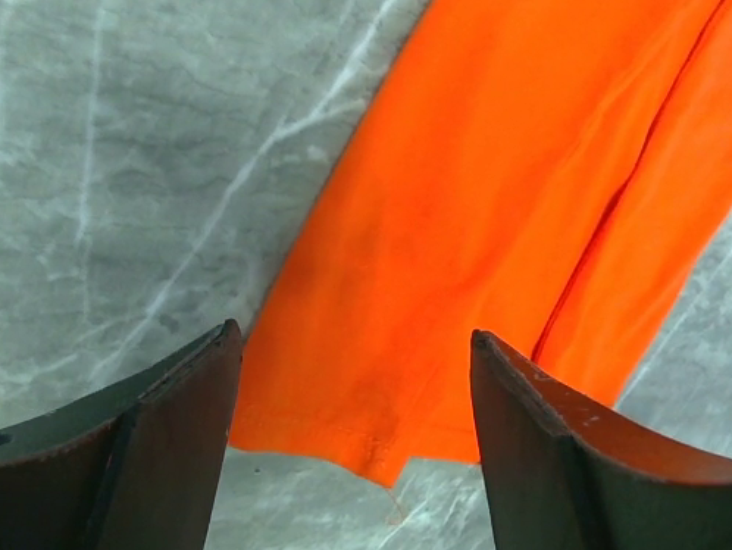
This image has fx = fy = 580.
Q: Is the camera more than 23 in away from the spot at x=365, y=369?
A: Nope.
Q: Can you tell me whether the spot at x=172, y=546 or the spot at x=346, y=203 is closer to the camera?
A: spot at x=172, y=546
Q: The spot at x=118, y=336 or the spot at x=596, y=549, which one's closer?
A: spot at x=596, y=549
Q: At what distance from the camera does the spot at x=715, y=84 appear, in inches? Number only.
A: 11.3
